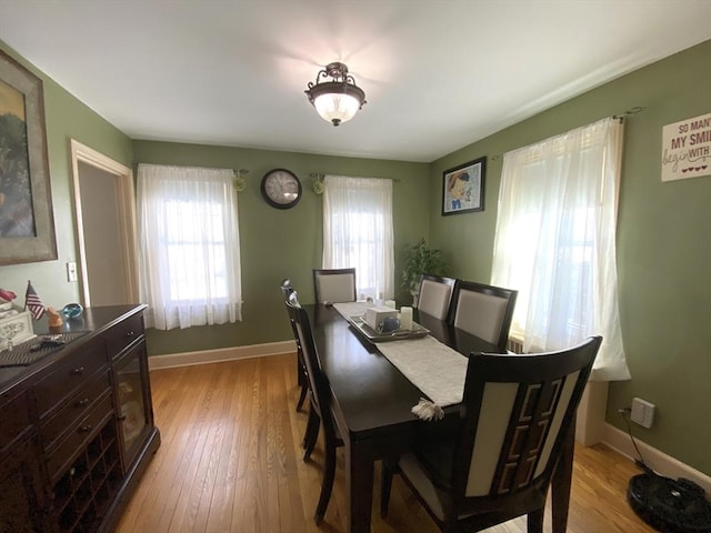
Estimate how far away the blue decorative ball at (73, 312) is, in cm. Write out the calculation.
Opposite edges: (61, 311), (83, 311)
True span ≈ 11.6 cm
Span in the image = 83 - 61 = 22 px
Focal length ≈ 290 px
Depth = focal length · true span / span in the image = 290 · 11.6 / 22 = 152.9 cm
